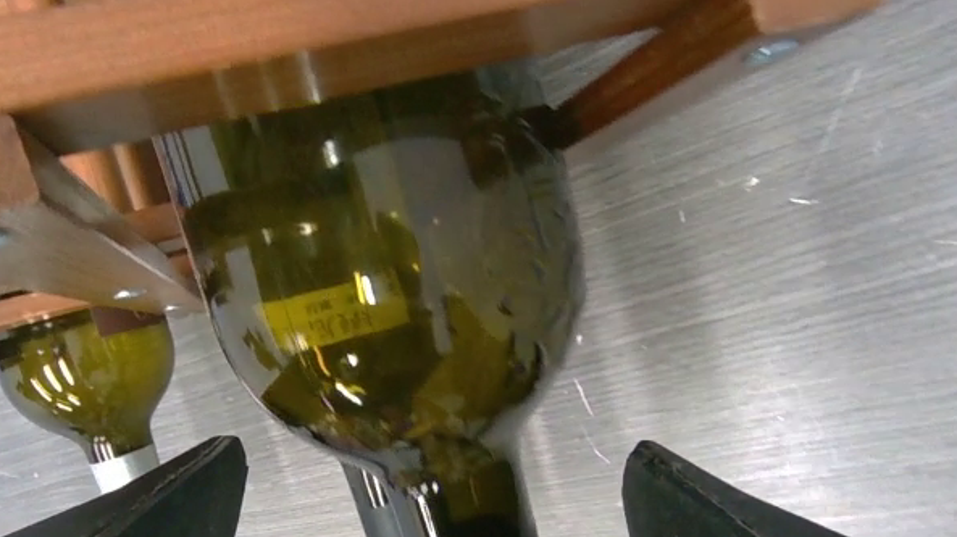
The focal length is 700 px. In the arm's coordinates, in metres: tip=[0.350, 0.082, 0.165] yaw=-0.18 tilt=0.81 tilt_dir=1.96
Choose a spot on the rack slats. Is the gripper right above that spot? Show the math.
Rack slats: pixel (250, 36)
Spot straight below the gripper: (427, 451)
Gap right in the image ≈ 0.016 m (measured parallel to the ground, though from here the point appears left of the landing spot)
Gap up in the image ≈ 0.067 m
Image right, in the arm's axes = (cos(yaw), sin(yaw)) = (cos(-0.18), sin(-0.18)) = (0.984, -0.179)
Image up, in the arm's axes = (-sin(yaw), cos(yaw)) = (0.179, 0.984)
Move = gap right · image right + gap up · image up = 0.016 · (0.984, -0.179) + 0.067 · (0.179, 0.984) = (0.028, 0.063) m
Target = tip + move = (0.350, 0.082) + (0.028, 0.063) = (0.378, 0.145) m
Length of the move = √(0.028² + 0.063²) = 0.069 m
Lined up (within 0.02 m)? 0.069 ≥ 0.02, so no
